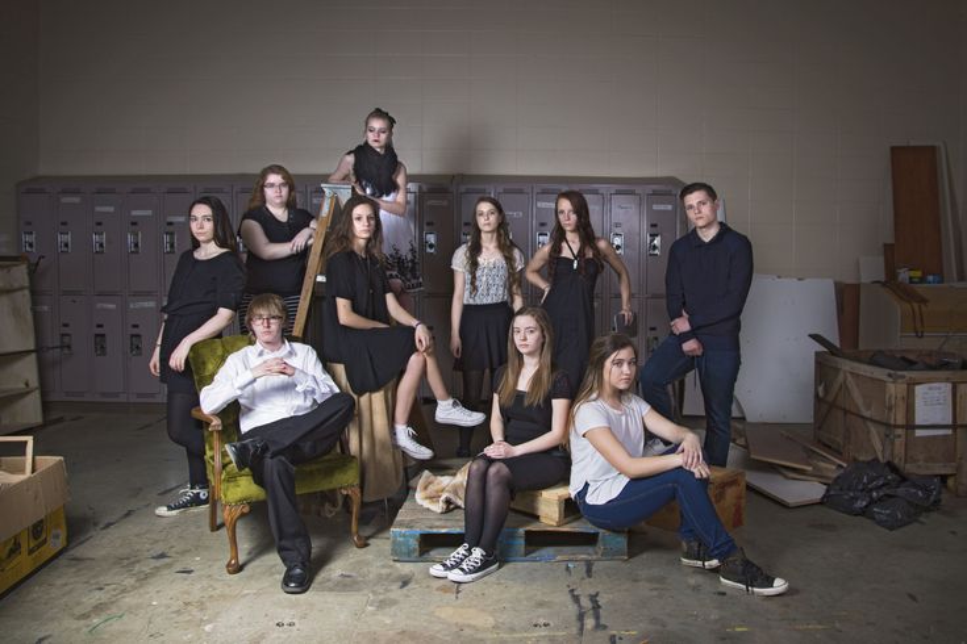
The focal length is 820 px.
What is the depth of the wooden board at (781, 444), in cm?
464.6
